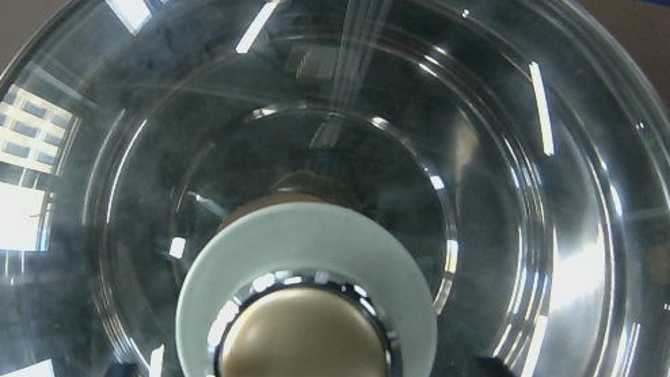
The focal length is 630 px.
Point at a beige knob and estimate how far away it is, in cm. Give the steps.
Location: (304, 369)
Edges: (218, 359), (388, 375)
Size in pixels = sqrt((388 - 218)^2 + (375 - 359)^2) = 171 px
Physical size ≈ 3.8 cm
Distance from the camera = focal length * physical size / size in pixels = 630 * 3.8 / 171 = 14.0 cm
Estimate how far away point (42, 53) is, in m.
0.199
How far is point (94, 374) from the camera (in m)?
0.237
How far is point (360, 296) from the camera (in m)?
0.141
